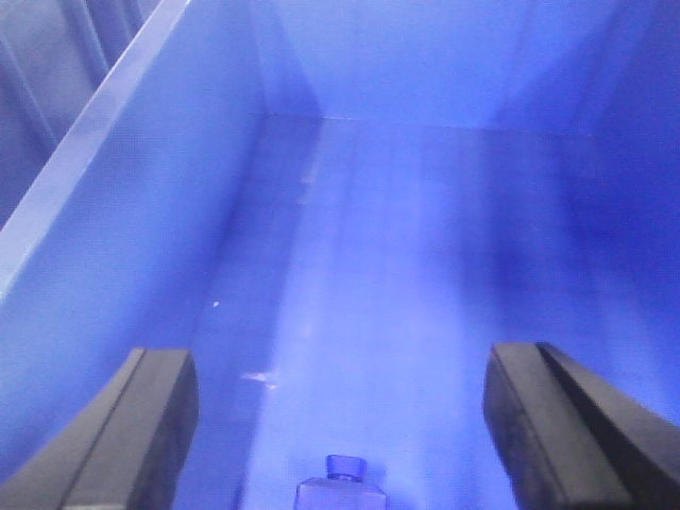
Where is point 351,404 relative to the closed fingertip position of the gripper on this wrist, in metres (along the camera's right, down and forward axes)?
(0.006, 0.073, 0.205)

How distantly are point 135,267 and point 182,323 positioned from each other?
0.246 ft

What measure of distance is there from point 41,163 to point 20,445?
268mm

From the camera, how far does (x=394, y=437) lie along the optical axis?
1.026 feet

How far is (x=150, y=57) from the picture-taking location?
0.910 ft

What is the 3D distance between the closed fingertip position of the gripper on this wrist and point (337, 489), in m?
0.162

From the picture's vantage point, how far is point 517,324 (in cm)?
36.4

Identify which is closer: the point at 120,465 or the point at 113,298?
the point at 120,465

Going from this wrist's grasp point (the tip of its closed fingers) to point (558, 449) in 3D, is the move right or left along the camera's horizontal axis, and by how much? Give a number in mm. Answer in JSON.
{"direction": "right", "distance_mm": 38}

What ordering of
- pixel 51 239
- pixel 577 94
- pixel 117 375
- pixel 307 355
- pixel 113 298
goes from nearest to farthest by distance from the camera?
pixel 117 375 < pixel 51 239 < pixel 113 298 < pixel 307 355 < pixel 577 94

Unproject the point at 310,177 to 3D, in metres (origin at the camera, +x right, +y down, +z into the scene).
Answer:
(-0.026, -0.052, 0.454)

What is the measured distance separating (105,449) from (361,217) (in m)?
0.350

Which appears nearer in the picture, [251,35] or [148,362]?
[148,362]

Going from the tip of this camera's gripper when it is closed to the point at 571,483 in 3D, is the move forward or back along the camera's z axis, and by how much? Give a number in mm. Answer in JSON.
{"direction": "back", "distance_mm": 30}

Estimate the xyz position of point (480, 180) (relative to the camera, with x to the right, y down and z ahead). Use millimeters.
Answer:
(121, -50, 456)

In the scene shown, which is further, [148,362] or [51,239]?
[51,239]

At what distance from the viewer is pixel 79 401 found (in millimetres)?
229

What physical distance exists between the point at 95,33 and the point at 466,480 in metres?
0.446

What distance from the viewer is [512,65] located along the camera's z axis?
447mm

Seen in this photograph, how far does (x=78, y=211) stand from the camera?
0.220 metres

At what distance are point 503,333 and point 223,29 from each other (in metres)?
0.286

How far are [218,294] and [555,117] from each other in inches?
13.16

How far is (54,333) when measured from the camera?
210 millimetres

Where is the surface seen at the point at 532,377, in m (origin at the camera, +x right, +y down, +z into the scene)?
(0.037, 0.027, 0.103)

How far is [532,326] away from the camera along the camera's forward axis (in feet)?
1.189

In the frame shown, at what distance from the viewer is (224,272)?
0.387 meters

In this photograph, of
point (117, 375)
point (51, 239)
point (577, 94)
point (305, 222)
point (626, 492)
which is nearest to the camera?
point (626, 492)
